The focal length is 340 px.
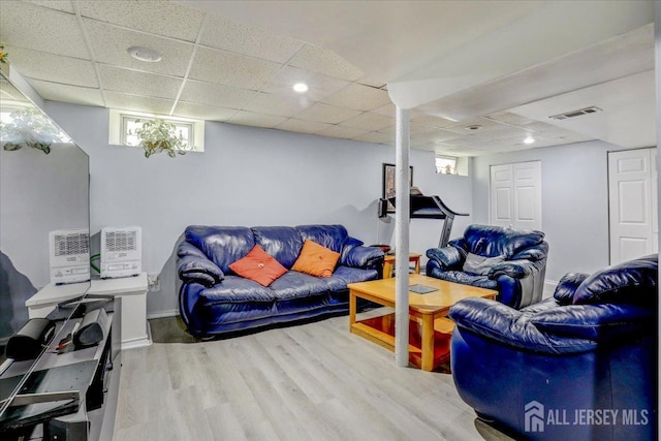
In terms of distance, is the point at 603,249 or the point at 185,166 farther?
the point at 603,249

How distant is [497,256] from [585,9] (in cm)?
344

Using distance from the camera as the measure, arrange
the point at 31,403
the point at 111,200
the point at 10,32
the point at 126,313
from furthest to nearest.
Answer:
1. the point at 111,200
2. the point at 126,313
3. the point at 10,32
4. the point at 31,403

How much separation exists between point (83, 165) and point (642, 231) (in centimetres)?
651

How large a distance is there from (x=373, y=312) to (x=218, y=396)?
214cm

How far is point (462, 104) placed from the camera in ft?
8.07

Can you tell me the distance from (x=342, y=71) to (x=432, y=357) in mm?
2359

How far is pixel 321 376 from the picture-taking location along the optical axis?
2471mm

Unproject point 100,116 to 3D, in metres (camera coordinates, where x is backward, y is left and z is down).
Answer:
(-3.63, 2.48, -1.13)

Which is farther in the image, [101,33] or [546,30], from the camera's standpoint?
[101,33]

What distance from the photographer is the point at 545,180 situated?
5.66 m

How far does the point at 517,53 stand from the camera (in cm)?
187

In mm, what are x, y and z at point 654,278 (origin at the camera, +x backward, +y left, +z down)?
(-1443, -1389, 248)

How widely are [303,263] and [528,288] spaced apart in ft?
8.60

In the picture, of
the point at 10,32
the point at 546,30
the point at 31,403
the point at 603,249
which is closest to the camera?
the point at 31,403

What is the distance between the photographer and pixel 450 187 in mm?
6598

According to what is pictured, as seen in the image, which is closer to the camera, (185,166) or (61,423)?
(61,423)

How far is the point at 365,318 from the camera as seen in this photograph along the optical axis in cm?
373

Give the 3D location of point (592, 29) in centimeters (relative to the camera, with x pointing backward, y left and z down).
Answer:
(-158, -123, -90)

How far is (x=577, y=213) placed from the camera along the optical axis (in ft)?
17.3

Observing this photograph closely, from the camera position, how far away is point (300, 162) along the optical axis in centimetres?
491

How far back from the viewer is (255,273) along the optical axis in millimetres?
3654

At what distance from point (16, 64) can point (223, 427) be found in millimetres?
2984
